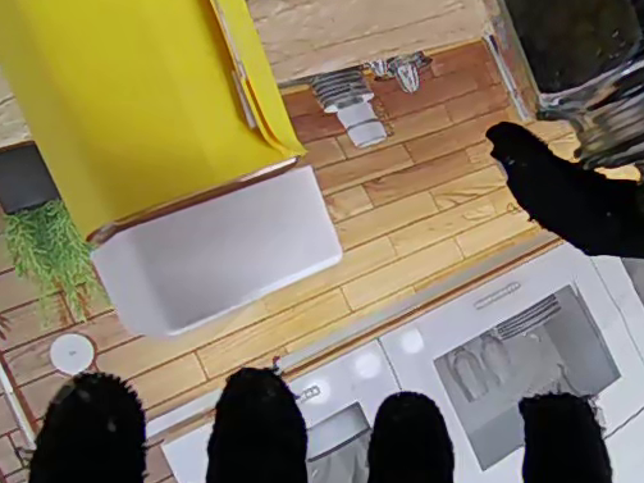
Question: Please compare the spot at (455, 276) and the white lid at (218, 245) and say which is nearer to the camera.
Answer: the white lid at (218, 245)

Question: Find which of the spot at (398, 209) and the spot at (53, 42) lies farther from the camera.
Answer: the spot at (398, 209)

Question: am i right that the spot at (435, 386) is further from camera than the spot at (178, 162)
Answer: yes

Question: What's the depth of the spot at (510, 369) in this frame? No need to be exact.
Answer: 71cm

Question: how far away is the spot at (334, 322) from the camera in this shot
No need to be exact.
Answer: 65cm

